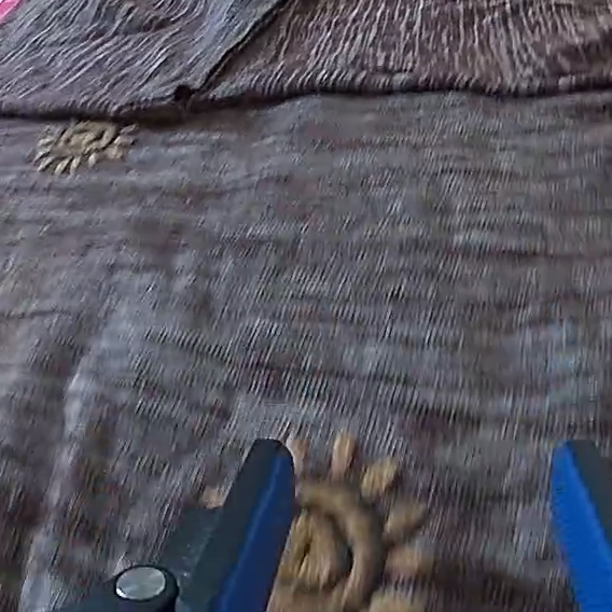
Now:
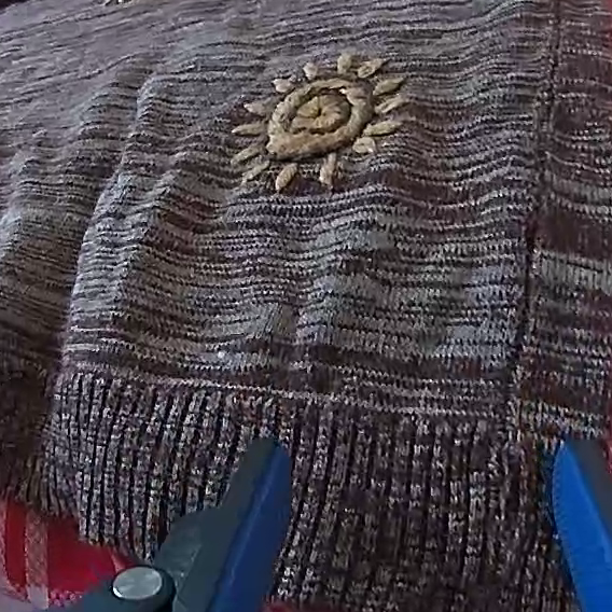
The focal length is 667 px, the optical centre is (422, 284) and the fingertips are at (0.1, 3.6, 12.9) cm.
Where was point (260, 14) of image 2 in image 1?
[225, 286]
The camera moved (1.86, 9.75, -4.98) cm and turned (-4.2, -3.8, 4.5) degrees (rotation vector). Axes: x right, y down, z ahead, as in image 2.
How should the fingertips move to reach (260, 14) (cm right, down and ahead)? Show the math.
In image 1: (225, 286)
Lens distortion: too large to triangulate
Estimated depth ≈ 24.3 cm
Right of the camera ≈ -6.4 cm
Down from the camera ≈ -10.7 cm
From the fingertips = (right, down, depth) - fingertips = (-6.4, -10.7, 24.3) - (0.1, 3.6, 12.9) = (-6.5, -14.3, 11.4) cm
If I closed now, would that point be between the fingertips? no
